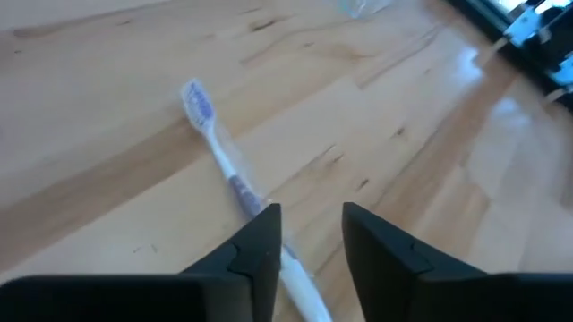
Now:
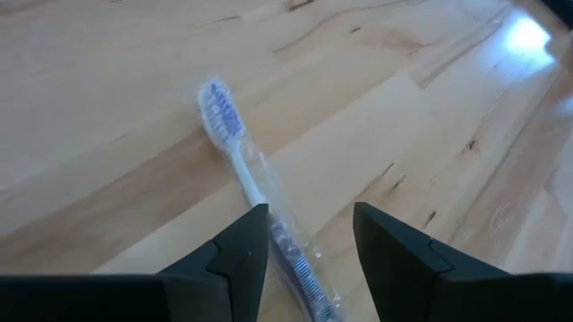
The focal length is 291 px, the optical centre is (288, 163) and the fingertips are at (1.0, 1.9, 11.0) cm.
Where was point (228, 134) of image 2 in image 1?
[204, 118]
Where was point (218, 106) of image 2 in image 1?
[196, 99]
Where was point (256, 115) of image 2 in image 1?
[226, 107]
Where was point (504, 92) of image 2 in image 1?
[432, 92]
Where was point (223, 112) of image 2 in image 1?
[200, 102]
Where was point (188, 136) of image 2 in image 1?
[174, 123]
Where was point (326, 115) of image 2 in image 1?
[282, 108]
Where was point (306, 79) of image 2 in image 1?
[267, 81]
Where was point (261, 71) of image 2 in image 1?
[231, 75]
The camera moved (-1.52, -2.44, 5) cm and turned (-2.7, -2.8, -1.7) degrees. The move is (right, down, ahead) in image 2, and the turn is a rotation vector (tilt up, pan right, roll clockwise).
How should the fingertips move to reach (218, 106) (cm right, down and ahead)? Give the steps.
In image 1: (196, 99)
Lens distortion: small
Without the rotation = (196, 99) rotated by (2.7, 2.8, 1.7) degrees = (213, 83)
Parallax in y = 83 - 106 = -23 px
Pixels from centre = 83 - 163 = -80 px
Depth = (focal length · move down - pixels from centre · move ahead) / parallax = (291 · (-2.44) - (-80) · 5) / (-23) = (-710.04 - (-400)) / (-23) = -310.04 / (-23) = 13.5 cm
Right of the camera = (x - centre x) · depth / focal length = (218 - 288) · 13.5 / 291 = -3.2 cm
Down from the camera = (y - centre y) · depth / focal length = (106 - 163) · 13.5 / 291 = -2.6 cm
Offset = (right, down, depth) - fingertips = (-3.2, -2.6, 13.5) - (1.0, 1.9, 11.0) = (-4.2, -4.5, 2.5) cm
Would the fingertips close on that exact spot? no
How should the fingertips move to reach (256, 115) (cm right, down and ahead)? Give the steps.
In image 1: (226, 107)
Lens distortion: small
Without the rotation = (226, 107) rotated by (2.7, 2.8, 1.7) degrees = (242, 92)
Parallax in y = 92 - 115 = -23 px
Pixels from centre = 92 - 163 = -71 px
Depth = (focal length · move down - pixels from centre · move ahead) / parallax = (291 · (-2.44) - (-71) · 5) / (-23) = (-710.04 - (-355)) / (-23) = -355.04 / (-23) = 15.4 cm
Right of the camera = (x - centre x) · depth / focal length = (256 - 288) · 15.4 / 291 = -1.7 cm
Down from the camera = (y - centre y) · depth / focal length = (115 - 163) · 15.4 / 291 = -2.5 cm
Offset = (right, down, depth) - fingertips = (-1.7, -2.5, 15.4) - (1.0, 1.9, 11.0) = (-2.7, -4.4, 4.4) cm
Would the fingertips close on that exact spot? no
